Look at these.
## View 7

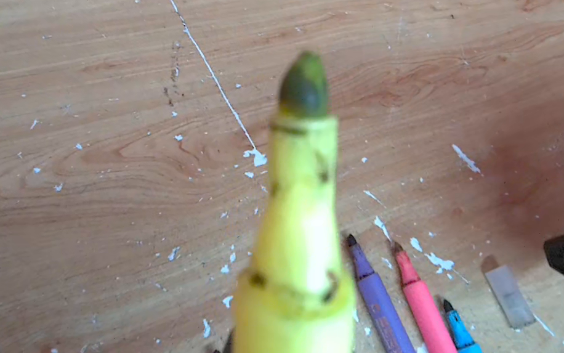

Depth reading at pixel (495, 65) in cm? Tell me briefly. Pixel (495, 65) appears at a camera distance of 39.8 cm.
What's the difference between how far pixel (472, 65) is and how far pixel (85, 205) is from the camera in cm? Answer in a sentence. Relative to the camera, pixel (472, 65) is deeper than pixel (85, 205) by 13.1 cm.
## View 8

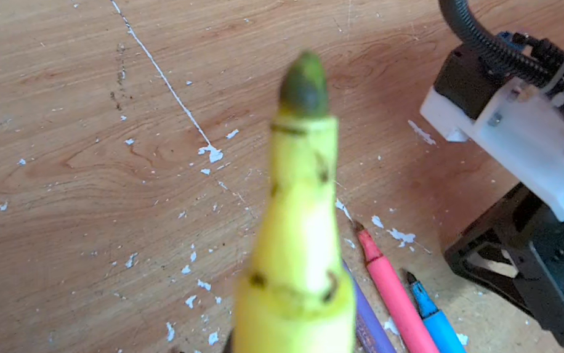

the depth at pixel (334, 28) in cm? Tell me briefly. The distance from the camera to pixel (334, 28) is 37.3 cm.
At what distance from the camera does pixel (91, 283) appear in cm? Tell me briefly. In camera coordinates, pixel (91, 283) has a depth of 24.6 cm.
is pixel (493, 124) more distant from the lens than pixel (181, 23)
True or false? false
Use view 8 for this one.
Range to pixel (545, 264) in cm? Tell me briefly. Pixel (545, 264) appears at a camera distance of 19.4 cm.
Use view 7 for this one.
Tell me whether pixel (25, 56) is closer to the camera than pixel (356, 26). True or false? true
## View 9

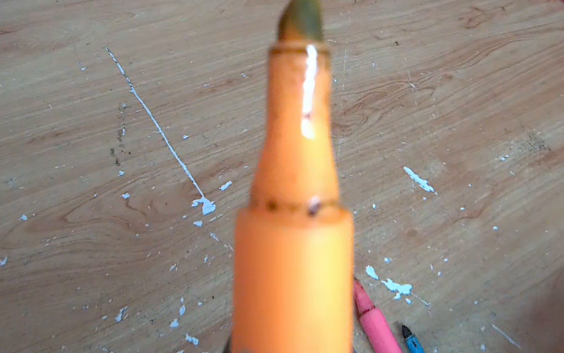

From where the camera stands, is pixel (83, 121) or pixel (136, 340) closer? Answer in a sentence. In the comparison between pixel (83, 121) and pixel (136, 340), the closer to the camera is pixel (136, 340).
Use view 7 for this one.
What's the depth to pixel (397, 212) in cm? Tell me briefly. Looking through the camera, pixel (397, 212) is about 30.9 cm away.
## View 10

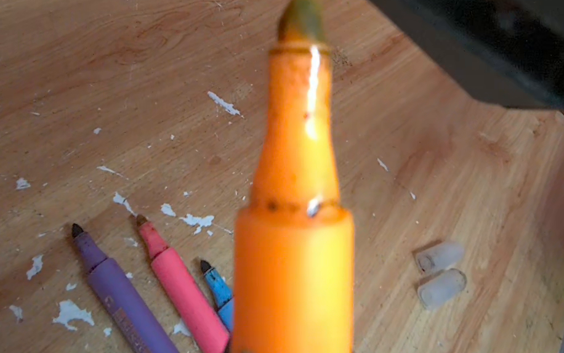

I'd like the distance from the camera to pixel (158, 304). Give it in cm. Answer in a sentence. By my estimate, pixel (158, 304) is 23.5 cm from the camera.
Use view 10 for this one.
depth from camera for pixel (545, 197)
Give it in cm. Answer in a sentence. Seen from the camera, pixel (545, 197) lies at a depth of 41.6 cm.
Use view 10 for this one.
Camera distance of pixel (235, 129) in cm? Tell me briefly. The camera is separated from pixel (235, 129) by 30.5 cm.
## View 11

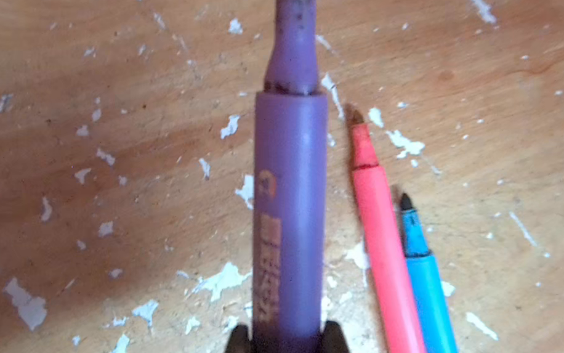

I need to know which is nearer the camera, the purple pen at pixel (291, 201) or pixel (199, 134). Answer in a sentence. For the purple pen at pixel (291, 201) versus pixel (199, 134), closer to the camera is the purple pen at pixel (291, 201).
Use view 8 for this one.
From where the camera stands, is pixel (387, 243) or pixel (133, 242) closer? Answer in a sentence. Between pixel (133, 242) and pixel (387, 243), the nearer to the camera turns out to be pixel (133, 242).
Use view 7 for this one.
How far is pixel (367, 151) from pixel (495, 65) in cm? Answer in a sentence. The direct distance between pixel (367, 151) and pixel (495, 65) works out to 18.0 cm.
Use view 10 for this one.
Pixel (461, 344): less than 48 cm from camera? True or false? true
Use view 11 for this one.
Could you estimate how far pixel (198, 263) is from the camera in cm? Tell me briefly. The depth of pixel (198, 263) is 18.4 cm.
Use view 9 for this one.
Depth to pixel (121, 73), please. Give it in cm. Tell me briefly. The camera depth at pixel (121, 73) is 35.4 cm.
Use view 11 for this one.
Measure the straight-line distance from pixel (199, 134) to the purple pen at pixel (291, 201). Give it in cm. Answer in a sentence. The purple pen at pixel (291, 201) lies at a distance from pixel (199, 134) of about 11.2 cm.
